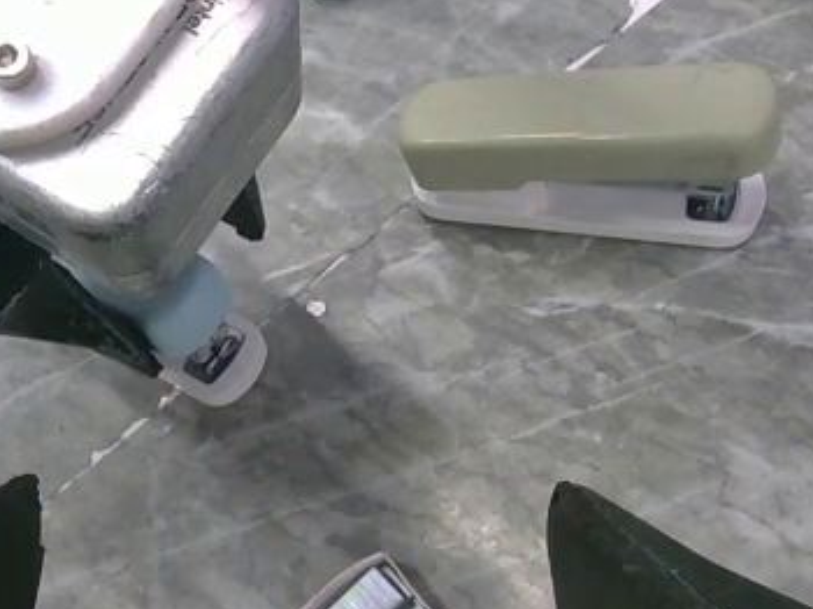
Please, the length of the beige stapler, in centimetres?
10
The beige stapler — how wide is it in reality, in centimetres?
5
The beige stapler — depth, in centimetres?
24
